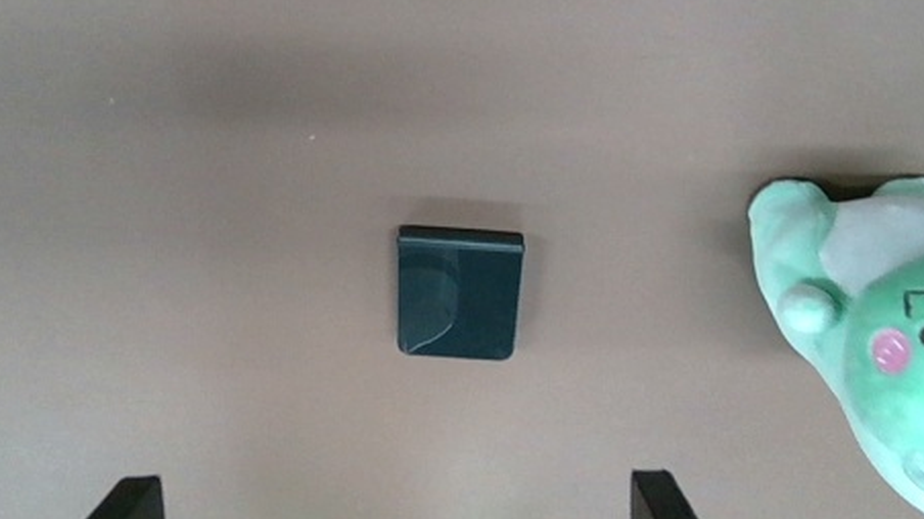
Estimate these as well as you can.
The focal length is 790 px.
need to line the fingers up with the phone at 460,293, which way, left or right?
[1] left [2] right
[2] right
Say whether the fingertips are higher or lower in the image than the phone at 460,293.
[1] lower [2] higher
[1] lower
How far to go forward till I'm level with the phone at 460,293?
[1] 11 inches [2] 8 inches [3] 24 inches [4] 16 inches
[1] 11 inches
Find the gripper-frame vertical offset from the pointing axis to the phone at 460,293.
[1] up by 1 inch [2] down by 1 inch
[2] down by 1 inch
